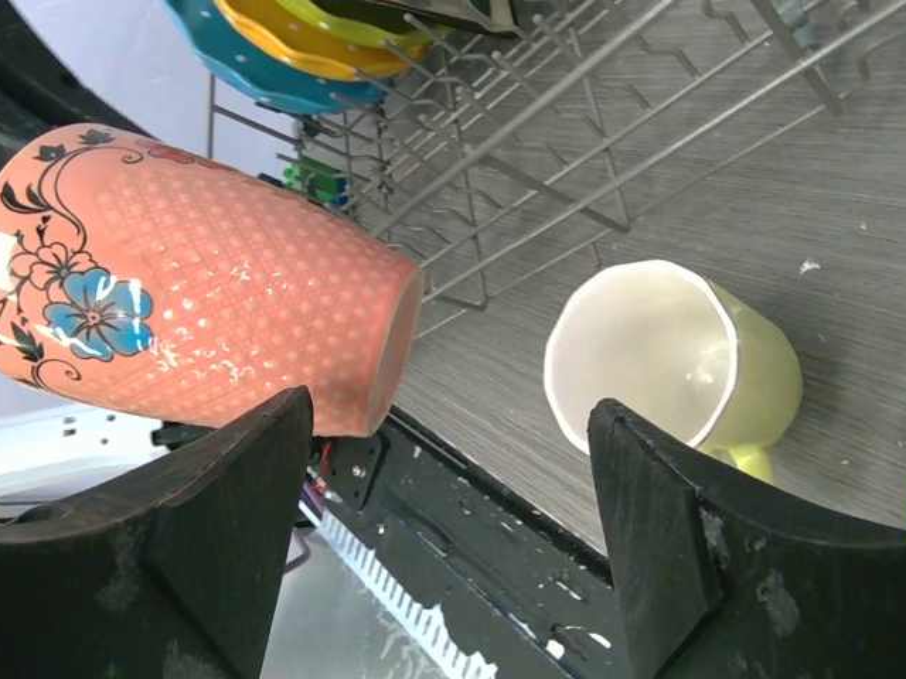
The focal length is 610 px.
To touch the pale-yellow mug near 661,345 and then the pink mug near 179,293, should the gripper travel to the right or left?
=> left
After a horizontal flip of the picture, which one should I tell a viewer is the rightmost, the pale-yellow mug near 661,345 or the pink mug near 179,293?
=> the pink mug
If I tell someone to run a cable straight from the camera to one object, which needs more cable, the pink mug near 179,293 or the pale-yellow mug near 661,345?
=> the pale-yellow mug
Using a depth slice that isolates whichever of the pink mug near 179,293 and the pale-yellow mug near 661,345 is nearer, would the slice contain the pale-yellow mug near 661,345?
=> no
To tow the yellow plate near 290,38 toward the nearer side edge of the picture, do you pull it left?
=> yes
